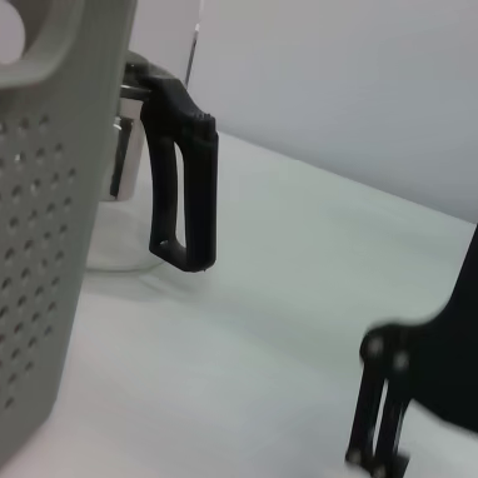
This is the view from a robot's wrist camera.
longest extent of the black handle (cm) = 11.0
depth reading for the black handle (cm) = 42.4
